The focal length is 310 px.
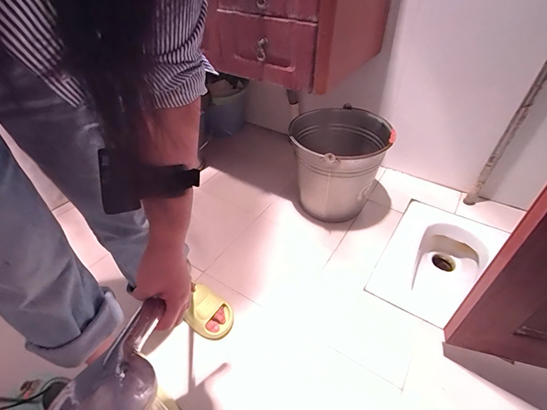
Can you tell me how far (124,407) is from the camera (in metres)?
0.262

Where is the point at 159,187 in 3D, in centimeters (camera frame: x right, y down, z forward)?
(-12.8, -1.9, 35.2)

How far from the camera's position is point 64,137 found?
459 millimetres

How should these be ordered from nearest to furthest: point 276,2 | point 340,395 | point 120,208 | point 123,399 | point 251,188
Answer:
point 123,399, point 120,208, point 340,395, point 276,2, point 251,188

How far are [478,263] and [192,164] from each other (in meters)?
1.114

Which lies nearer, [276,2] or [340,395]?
[340,395]

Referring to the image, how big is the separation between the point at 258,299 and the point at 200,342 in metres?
0.197

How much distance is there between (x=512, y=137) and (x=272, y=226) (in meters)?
0.795

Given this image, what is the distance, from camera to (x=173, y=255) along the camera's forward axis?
37.4cm

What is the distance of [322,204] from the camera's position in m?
1.109

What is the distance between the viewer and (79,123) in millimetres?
447

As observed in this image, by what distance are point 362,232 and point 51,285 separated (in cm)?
93.5

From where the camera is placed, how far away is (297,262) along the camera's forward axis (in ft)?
3.385

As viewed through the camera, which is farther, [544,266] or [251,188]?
[251,188]

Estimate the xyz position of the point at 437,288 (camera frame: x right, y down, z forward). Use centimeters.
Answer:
(62.6, 31.9, 119.6)

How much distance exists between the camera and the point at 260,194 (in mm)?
1289

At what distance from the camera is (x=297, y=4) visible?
77.0 cm

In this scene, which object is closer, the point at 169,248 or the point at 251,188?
the point at 169,248

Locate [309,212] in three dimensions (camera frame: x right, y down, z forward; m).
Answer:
(0.137, 0.030, 1.197)

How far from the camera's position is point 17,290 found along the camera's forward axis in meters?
0.434

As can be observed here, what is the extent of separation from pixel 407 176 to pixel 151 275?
1.189 meters

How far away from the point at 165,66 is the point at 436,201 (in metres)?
1.150

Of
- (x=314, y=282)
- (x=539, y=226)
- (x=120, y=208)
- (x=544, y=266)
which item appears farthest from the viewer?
(x=314, y=282)
